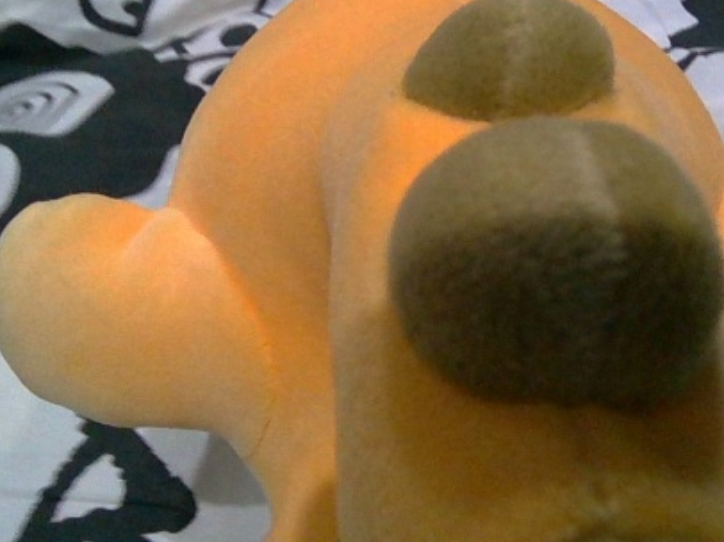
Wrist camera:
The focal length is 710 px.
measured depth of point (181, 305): 12.5 cm
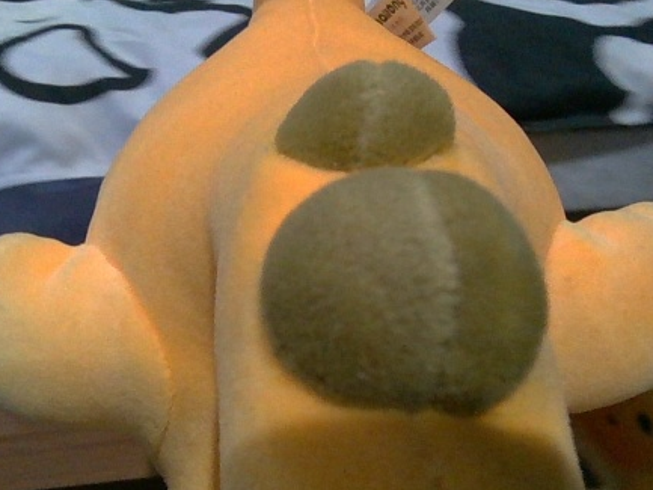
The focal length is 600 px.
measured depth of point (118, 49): 29.9 cm
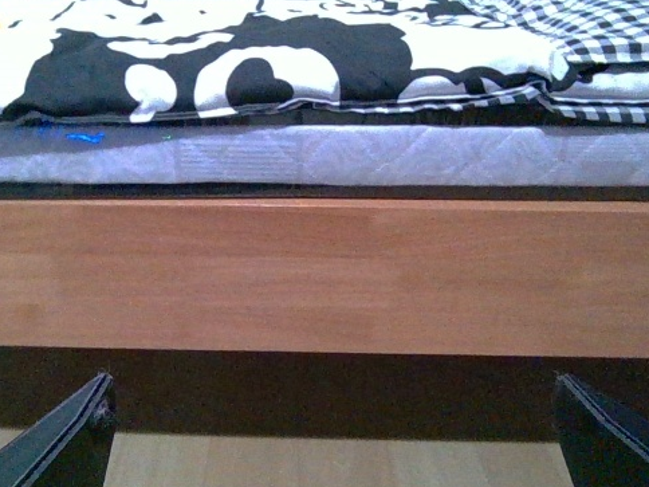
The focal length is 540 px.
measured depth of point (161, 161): 47.0 cm
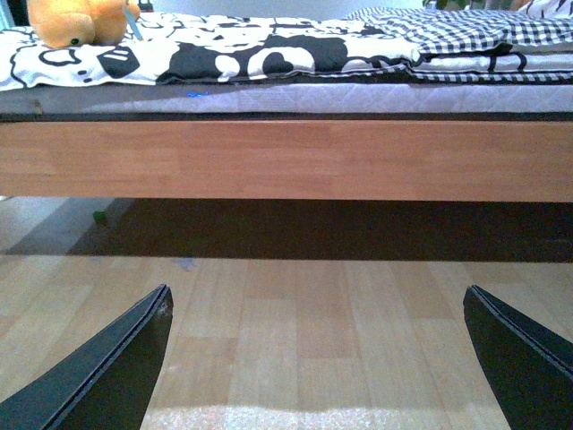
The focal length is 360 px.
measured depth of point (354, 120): 68.3 cm
